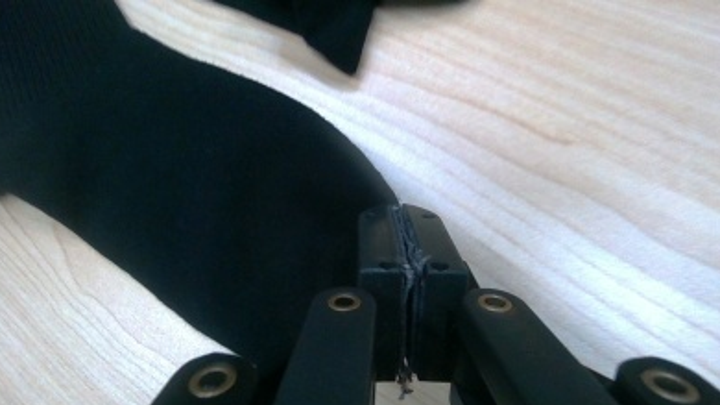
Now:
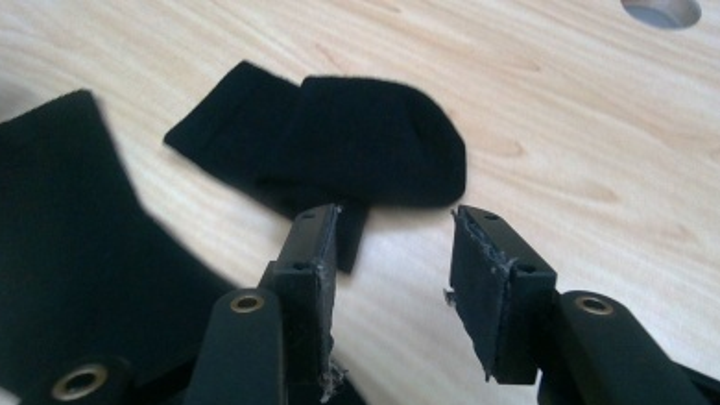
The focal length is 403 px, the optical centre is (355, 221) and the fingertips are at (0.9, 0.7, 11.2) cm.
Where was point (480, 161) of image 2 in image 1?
out of view
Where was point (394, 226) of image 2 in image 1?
[404, 25]
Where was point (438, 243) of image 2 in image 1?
[456, 37]
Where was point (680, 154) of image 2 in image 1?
out of view
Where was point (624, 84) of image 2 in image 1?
out of view
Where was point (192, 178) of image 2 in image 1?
[184, 1]
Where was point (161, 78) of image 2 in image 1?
out of view
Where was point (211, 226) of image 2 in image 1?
[206, 44]
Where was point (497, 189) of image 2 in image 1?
out of view
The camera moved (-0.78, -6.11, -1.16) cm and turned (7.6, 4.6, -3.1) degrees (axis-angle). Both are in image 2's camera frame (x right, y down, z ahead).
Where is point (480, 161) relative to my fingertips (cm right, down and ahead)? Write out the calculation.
In image 1: out of view, so can't triangulate
Estimated depth ~ 20.9 cm
Right of the camera = (x - centre x) * depth / focal length = (480 - 355) * 20.9 / 403 = 6.5 cm
Down from the camera = (y - centre y) * depth / focal length = (161 - 221) * 20.9 / 403 = -3.1 cm
Offset = (right, down, depth) - fingertips = (6.5, -3.1, 20.9) - (0.9, 0.7, 11.2) = (5.6, -3.8, 9.7) cm
Between the fingers? no
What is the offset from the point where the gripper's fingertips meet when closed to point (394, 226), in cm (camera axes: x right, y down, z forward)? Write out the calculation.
In image 1: (404, 25)
Lens distortion: small
Without the rotation = (404, 25) rotated by (-7.6, -4.6, 3.1) degrees = (378, 90)
Shift in y = 90 - 226 = -136 px
Pixels from centre = 90 - 221 = -131 px
Depth = (focal length * move down - pixels from centre * move ahead) / shift = (403 * (-6.11) - (-131) * (-1.16)) / (-136) = (-2462.33 - 151.96) / (-136) = -2614.29 / (-136) = 19.2 cm
Right of the camera = (x - centre x) * depth / focal length = (394 - 355) * 19.2 / 403 = 1.9 cm
Down from the camera = (y - centre y) * depth / focal length = (226 - 221) * 19.2 / 403 = 0.2 cm
Offset = (right, down, depth) - fingertips = (1.9, 0.2, 19.2) - (0.9, 0.7, 11.2) = (1.0, -0.5, 8.0) cm
Between the fingers? no
